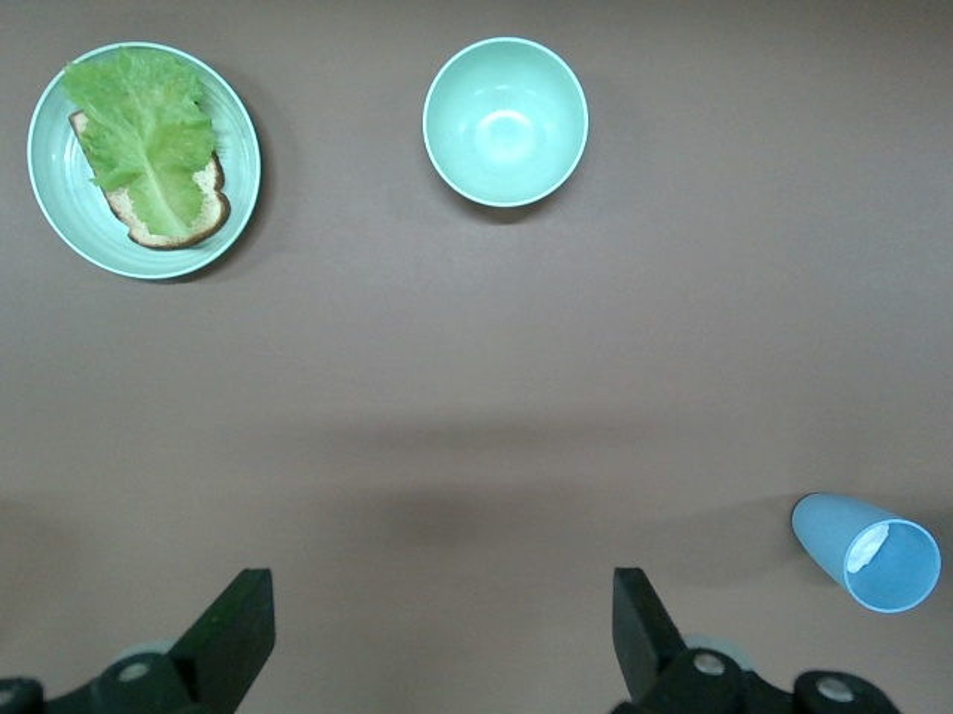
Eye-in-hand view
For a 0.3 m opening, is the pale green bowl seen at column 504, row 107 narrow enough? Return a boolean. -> true
